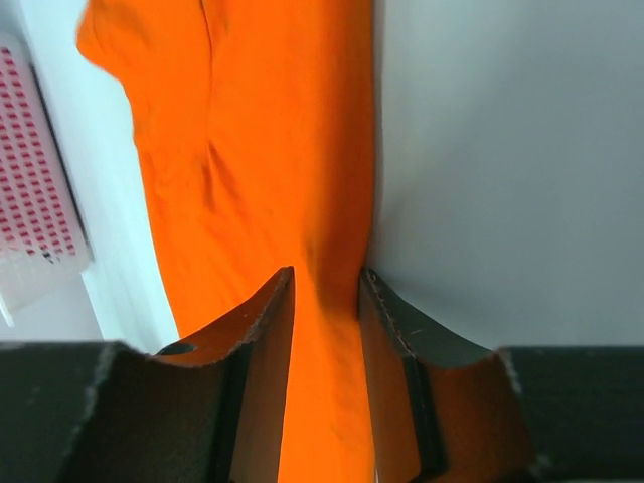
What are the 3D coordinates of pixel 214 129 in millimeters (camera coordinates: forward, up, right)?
(195, 60, -58)

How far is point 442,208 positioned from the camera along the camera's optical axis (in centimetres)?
13.8

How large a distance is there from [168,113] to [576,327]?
0.782ft

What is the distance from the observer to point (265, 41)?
0.16 meters

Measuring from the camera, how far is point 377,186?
0.513 feet

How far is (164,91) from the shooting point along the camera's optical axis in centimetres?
23.3

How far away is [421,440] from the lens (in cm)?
6.2

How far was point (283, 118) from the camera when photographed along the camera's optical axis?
6.50 inches

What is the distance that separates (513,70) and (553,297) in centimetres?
6.9

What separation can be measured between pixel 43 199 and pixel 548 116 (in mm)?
518

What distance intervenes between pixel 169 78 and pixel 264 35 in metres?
0.10

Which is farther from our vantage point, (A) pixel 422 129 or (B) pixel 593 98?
(A) pixel 422 129

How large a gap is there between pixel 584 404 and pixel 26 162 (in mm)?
541

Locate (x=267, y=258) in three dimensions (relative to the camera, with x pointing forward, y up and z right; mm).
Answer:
(198, -6, -32)

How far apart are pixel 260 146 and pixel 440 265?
9.8 centimetres

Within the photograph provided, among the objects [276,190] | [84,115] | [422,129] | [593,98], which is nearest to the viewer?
[593,98]

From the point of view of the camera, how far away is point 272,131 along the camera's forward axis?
0.17 metres

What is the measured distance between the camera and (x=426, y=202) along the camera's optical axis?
14.2 centimetres

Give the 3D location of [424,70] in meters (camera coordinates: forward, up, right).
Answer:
(0.128, 0.059, 0.031)

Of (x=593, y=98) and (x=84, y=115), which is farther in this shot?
(x=84, y=115)

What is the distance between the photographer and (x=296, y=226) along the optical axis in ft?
0.57

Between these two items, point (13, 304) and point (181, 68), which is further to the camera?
point (13, 304)

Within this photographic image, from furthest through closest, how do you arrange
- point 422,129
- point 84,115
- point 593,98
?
1. point 84,115
2. point 422,129
3. point 593,98
